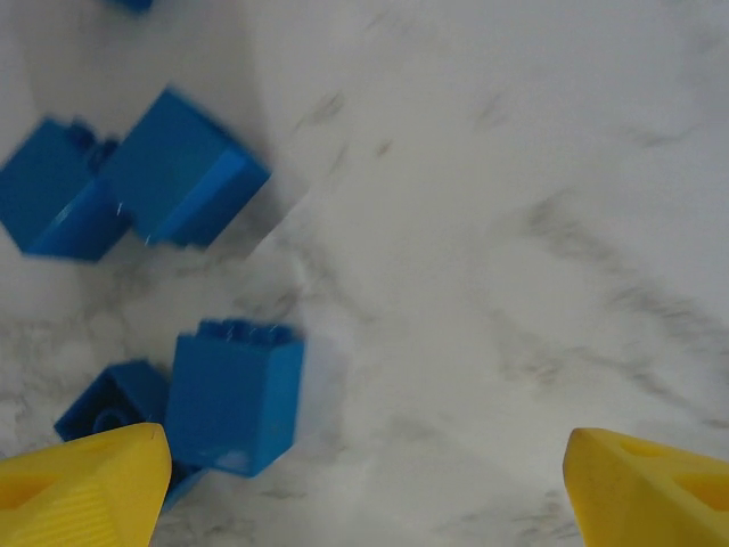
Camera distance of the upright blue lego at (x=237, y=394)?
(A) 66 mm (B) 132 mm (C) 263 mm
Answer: B
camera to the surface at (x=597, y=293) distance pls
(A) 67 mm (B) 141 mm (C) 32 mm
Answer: B
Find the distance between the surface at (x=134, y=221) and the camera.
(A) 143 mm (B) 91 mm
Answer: A
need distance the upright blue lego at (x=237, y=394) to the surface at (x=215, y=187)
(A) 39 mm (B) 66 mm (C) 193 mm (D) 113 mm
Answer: B
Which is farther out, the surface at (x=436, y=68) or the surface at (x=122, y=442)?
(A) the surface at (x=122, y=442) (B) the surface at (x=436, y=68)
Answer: B
